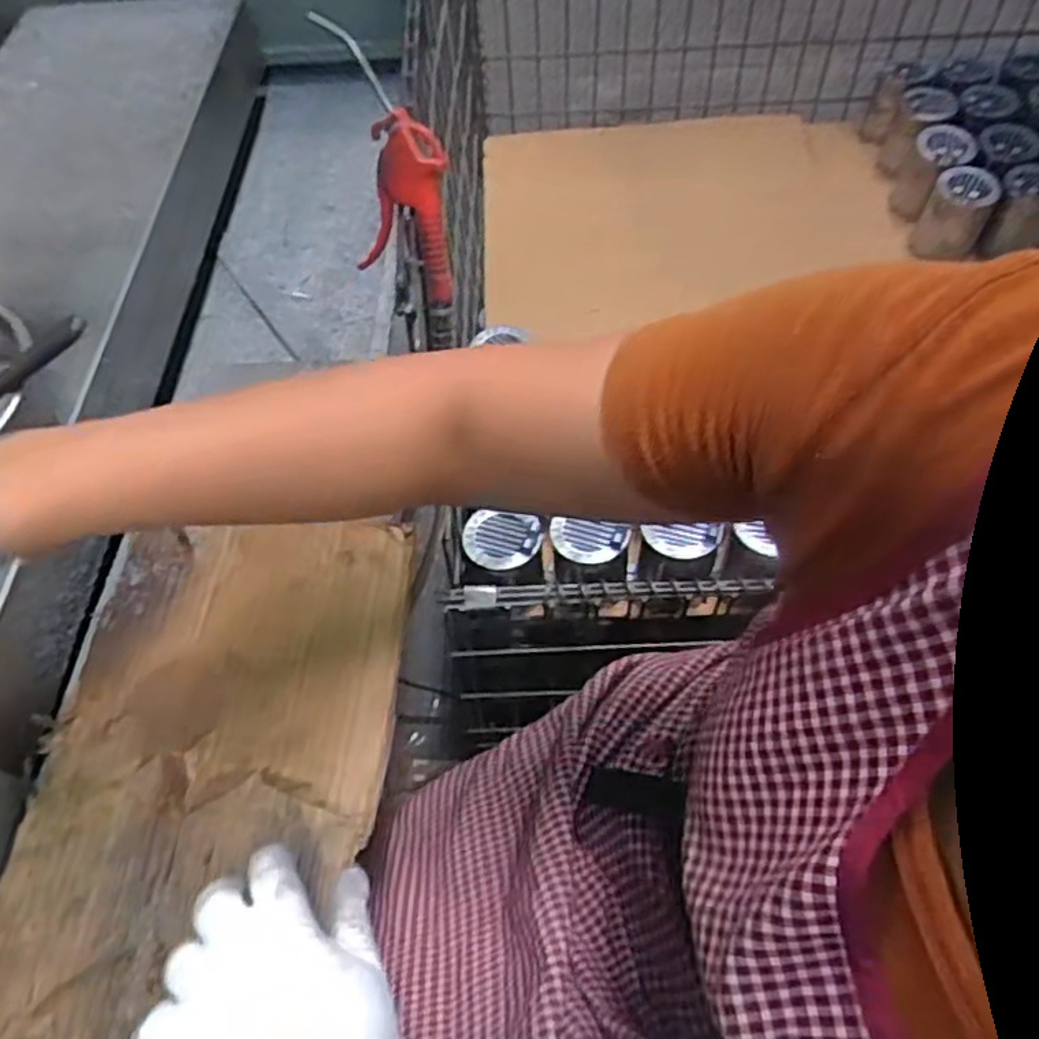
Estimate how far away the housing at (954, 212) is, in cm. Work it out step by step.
Edge pixels: (980, 167), (931, 259)
Actual size ≈ 14.6 cm
Size in pixels = √((980 - 931)² + (259 - 167)²) = 104 px
Focal length ≈ 800 px
Depth = focal length × actual size / size in pixels = 800 × 14.6 / 104 = 112.3 cm
